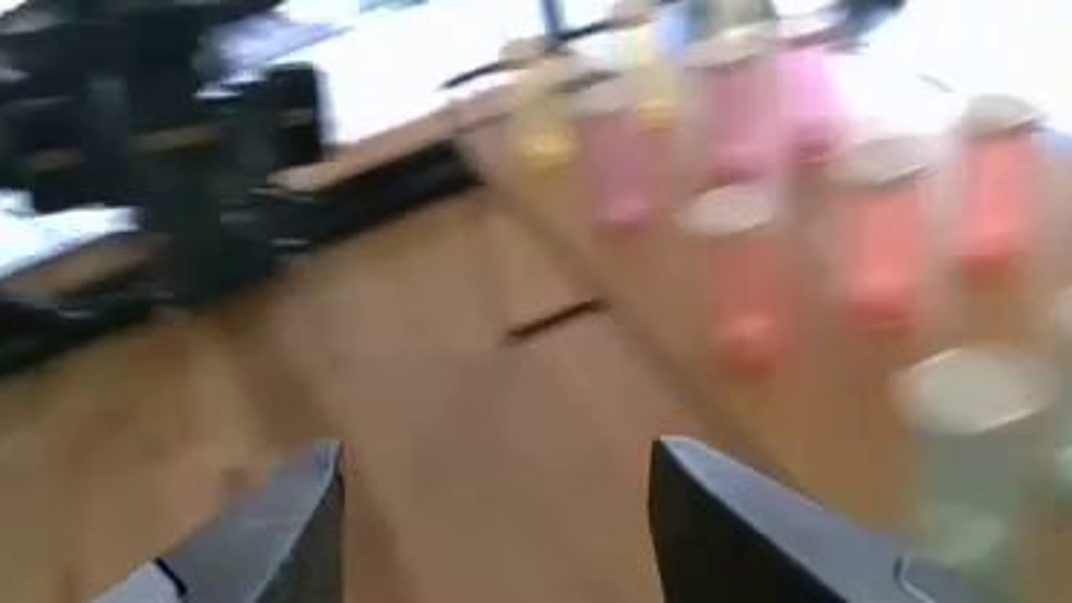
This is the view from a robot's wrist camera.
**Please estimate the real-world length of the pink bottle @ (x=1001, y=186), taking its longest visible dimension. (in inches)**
approximately 2.3 inches

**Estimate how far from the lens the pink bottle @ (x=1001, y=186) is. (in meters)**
approximately 0.306 meters

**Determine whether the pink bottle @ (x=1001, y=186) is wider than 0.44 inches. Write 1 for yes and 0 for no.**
1

